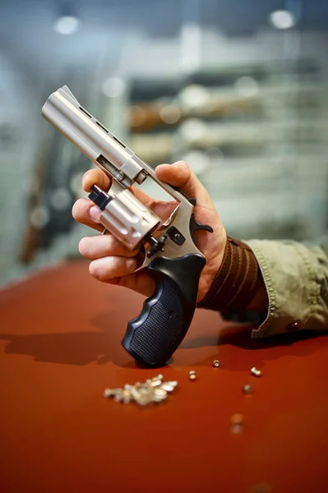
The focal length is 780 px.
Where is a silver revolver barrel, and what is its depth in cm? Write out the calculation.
Position in the image: (93, 138)
Opposite edges: (48, 97), (141, 182)
Size in pixels = √((141 - 48)² + (182 - 97)²) = 126 px
Real size ≈ 11.1 cm
Distance = focal length × real size / size in pixels = 780 × 11.1 / 126 = 68.7 cm
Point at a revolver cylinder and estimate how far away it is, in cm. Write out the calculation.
Position in the image: (125, 216)
Opposite edges: (93, 190), (148, 234)
Size in pixels = √((148 - 93)² + (234 - 190)²) = 70 px
Real size ≈ 5.9 cm
Distance = focal length × real size / size in pixels = 780 × 5.9 / 70 = 65.7 cm
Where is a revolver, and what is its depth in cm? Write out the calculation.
Position in the image: (140, 231)
Opposite edges: (64, 85), (182, 337)
Size in pixels = √((182 - 64)² + (337 - 85)²) = 278 px
Real size ≈ 23.5 cm
Distance = focal length × real size / size in pixels = 780 × 23.5 / 278 = 65.9 cm
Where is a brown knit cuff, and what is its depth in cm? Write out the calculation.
Position in the image: (233, 279)
Opposite edges: (221, 311), (247, 245)
Size in pixels = √((247 - 221)² + (311 - 245)²) = 71 px
Real size ≈ 6.5 cm
Distance = focal length × real size / size in pixels = 780 × 6.5 / 71 = 71.4 cm
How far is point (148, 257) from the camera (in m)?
0.663
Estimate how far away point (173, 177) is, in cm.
67.8
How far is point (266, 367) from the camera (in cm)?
66.2
